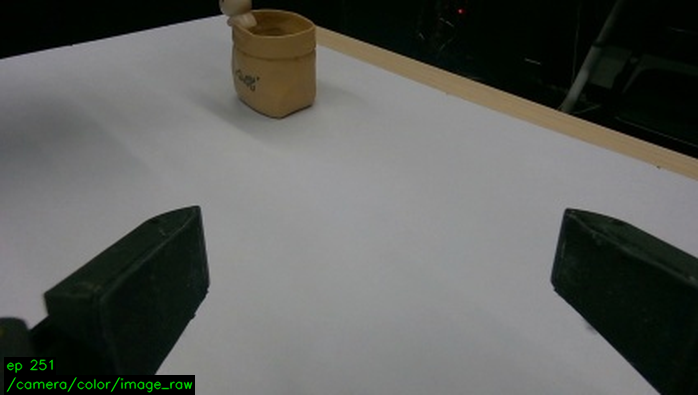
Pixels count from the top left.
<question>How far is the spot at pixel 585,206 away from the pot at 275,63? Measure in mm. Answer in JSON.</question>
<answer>{"result_mm": 270}</answer>
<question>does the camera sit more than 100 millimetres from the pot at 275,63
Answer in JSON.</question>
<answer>{"result": true}</answer>
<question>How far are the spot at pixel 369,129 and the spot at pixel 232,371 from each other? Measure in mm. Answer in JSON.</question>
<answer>{"result_mm": 233}</answer>
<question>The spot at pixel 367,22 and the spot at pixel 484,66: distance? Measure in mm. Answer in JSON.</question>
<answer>{"result_mm": 716}</answer>
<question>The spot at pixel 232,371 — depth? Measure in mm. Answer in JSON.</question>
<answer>{"result_mm": 168}</answer>
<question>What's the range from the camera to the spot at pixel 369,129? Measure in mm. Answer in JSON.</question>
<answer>{"result_mm": 334}</answer>
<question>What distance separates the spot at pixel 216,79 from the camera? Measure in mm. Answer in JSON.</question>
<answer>{"result_mm": 397}</answer>
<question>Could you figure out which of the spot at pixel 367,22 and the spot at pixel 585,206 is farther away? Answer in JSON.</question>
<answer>{"result": "spot at pixel 367,22"}</answer>
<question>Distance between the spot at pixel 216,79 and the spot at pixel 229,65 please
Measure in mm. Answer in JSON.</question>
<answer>{"result_mm": 43}</answer>
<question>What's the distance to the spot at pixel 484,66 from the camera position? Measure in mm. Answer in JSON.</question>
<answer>{"result_mm": 1815}</answer>
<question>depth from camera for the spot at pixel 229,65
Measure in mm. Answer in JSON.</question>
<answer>{"result_mm": 429}</answer>
